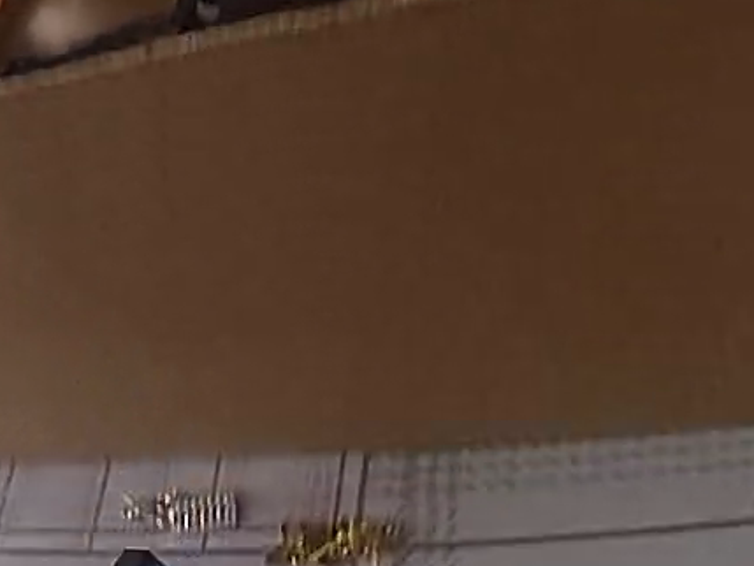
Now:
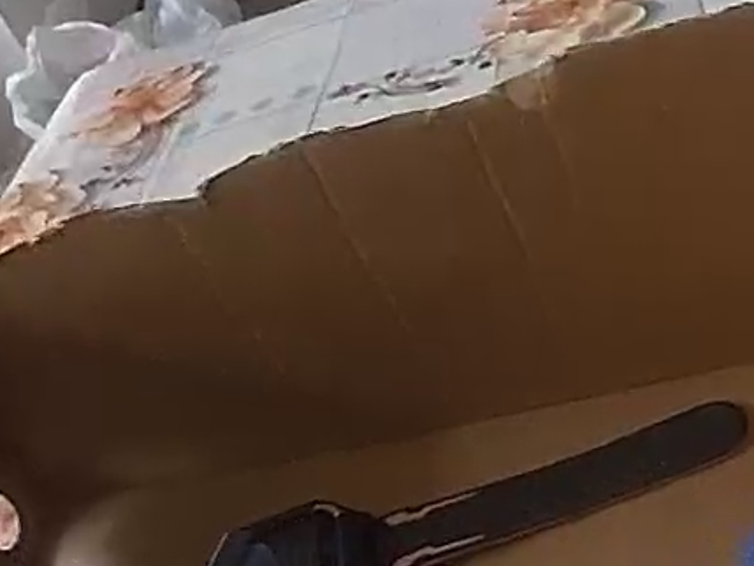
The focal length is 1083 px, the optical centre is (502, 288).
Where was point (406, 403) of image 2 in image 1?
out of view
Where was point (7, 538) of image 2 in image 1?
out of view
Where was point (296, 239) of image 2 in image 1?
out of view
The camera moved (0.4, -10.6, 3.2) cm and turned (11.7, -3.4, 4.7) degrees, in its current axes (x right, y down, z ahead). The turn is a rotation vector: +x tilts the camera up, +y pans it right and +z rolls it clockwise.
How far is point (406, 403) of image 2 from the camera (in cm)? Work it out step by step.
Same point in image 1: out of view, so can't triangulate
Depth by eye ≈ 33.2 cm
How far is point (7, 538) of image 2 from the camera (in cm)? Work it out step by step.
Same point in image 1: out of view, so can't triangulate
Depth by eye ≈ 35.4 cm
